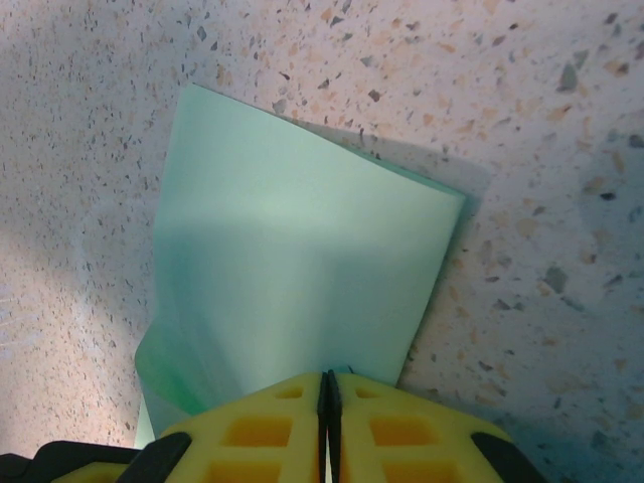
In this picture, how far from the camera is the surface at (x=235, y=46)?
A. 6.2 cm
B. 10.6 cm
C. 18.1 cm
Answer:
B
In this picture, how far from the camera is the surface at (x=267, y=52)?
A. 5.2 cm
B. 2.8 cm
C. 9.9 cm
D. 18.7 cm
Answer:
C
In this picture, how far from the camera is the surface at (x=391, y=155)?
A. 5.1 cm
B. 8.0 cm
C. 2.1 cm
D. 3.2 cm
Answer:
B
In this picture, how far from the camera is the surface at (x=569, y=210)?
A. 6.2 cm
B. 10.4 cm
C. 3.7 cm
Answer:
A
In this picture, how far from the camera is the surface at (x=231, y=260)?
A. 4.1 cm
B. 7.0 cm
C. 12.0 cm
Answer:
C
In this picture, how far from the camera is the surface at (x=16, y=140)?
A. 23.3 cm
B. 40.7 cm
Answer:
A
